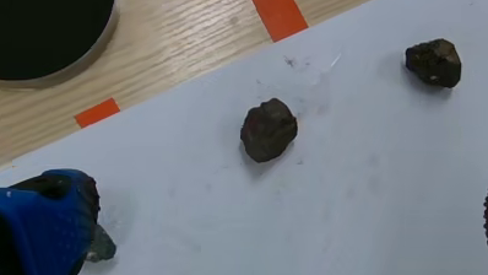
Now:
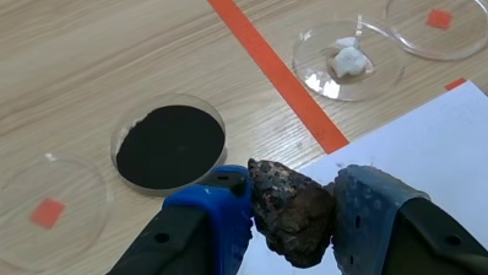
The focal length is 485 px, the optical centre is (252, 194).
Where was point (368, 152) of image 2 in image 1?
[334, 46]
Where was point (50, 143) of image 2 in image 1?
out of view
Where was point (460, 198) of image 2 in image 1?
[447, 133]
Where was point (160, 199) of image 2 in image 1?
[5, 94]
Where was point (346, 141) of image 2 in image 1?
[303, 24]
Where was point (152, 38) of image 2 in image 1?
out of view
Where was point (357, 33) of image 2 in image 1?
out of view
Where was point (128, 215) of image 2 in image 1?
out of view
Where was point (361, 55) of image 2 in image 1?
out of view
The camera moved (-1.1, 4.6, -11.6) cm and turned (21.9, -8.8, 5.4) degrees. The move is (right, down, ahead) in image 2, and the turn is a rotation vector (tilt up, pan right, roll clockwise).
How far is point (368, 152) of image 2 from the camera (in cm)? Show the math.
Match in image 1: (334, 46)
Lens distortion: small
Corrected for the turn = (334, 46) rotated by (-21.9, 8.8, -5.4) degrees = (403, 224)
Shift in y = 224 - 152 = 72 px
Pixels from centre = 224 - 194 = 30 px
Depth = (focal length · move down - pixels from centre · move ahead) / shift = (485 · 4.6 - 30 · (-11.6)) / 72 = (2231 - (-348)) / 72 = 2579 / 72 = 35.8 cm
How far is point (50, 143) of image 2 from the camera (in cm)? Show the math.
Match in image 1: out of view, so can't triangulate
Depth ≈ 38.0 cm
